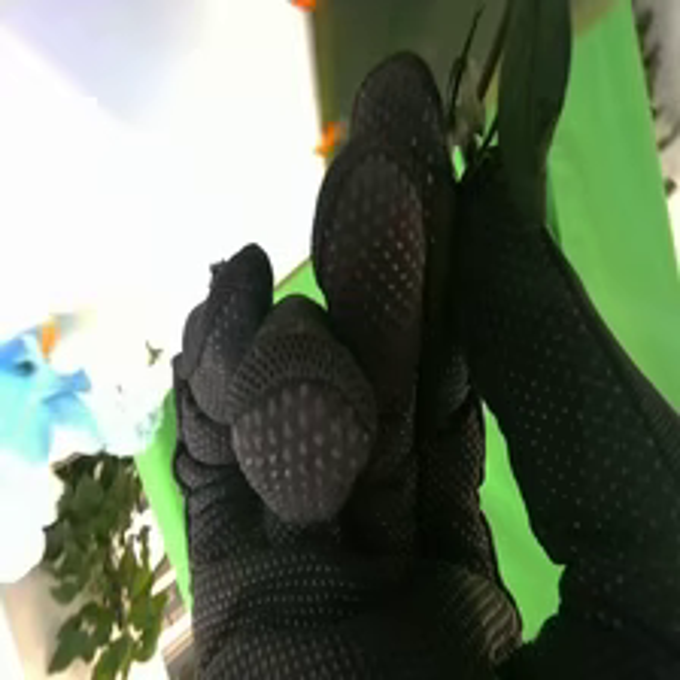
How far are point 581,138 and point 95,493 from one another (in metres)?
2.88

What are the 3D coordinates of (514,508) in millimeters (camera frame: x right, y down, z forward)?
(586, 330, 1166)

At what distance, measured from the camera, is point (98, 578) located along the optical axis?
2.38 m

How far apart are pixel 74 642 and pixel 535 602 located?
9.016 feet

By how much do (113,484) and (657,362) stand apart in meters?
2.97

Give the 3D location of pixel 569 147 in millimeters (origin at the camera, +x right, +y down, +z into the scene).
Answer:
(779, -369, 1172)

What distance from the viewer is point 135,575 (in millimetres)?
2453

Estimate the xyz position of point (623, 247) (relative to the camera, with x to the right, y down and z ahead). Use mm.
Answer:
(961, -173, 1163)

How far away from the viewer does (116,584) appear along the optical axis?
2.43 m

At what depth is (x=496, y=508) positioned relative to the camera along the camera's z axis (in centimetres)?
116.0

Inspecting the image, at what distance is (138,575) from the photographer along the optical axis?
2.45 m

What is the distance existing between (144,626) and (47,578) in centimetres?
63.3

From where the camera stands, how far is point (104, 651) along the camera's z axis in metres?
2.31

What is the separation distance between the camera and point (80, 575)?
7.601ft

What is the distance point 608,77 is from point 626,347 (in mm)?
523

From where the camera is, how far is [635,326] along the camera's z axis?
1.17 metres

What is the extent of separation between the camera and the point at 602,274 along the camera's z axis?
1173mm
